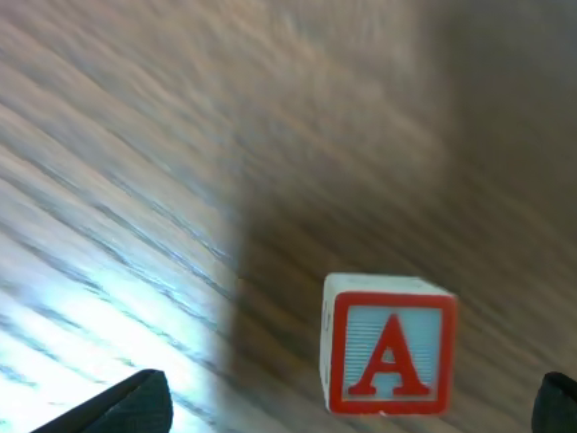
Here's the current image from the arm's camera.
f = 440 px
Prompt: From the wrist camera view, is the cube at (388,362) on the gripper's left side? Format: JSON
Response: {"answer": false}

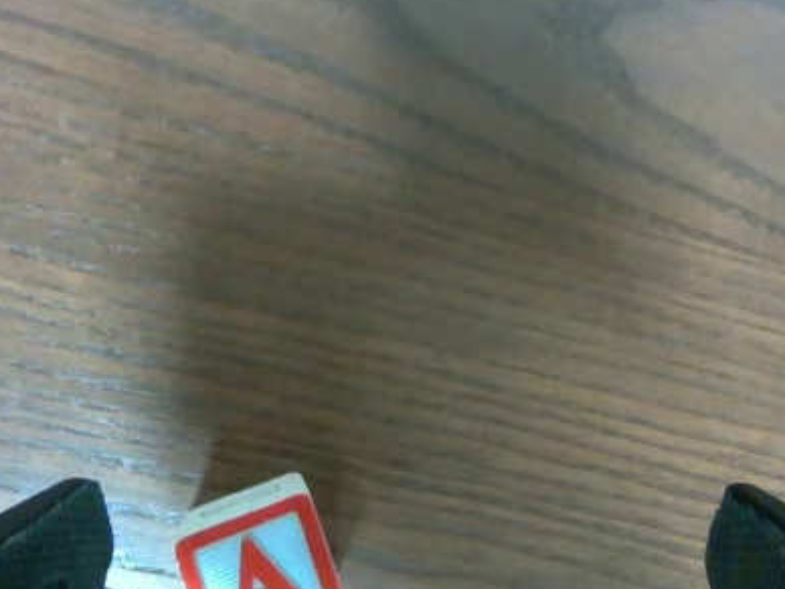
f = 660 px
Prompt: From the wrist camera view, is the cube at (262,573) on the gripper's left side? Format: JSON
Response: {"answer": true}

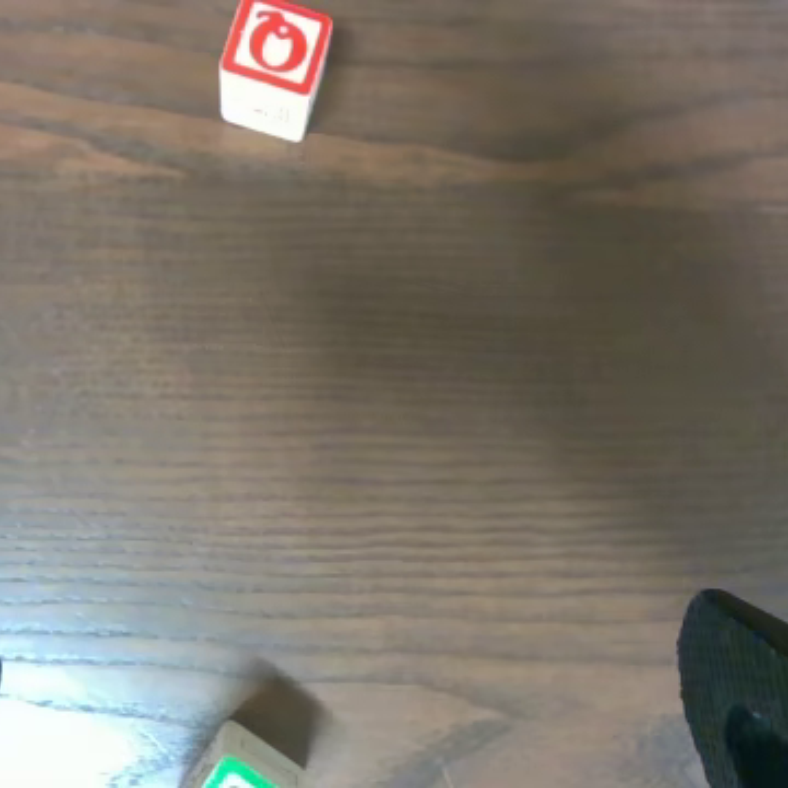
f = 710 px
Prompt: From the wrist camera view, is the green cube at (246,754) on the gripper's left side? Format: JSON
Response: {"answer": true}

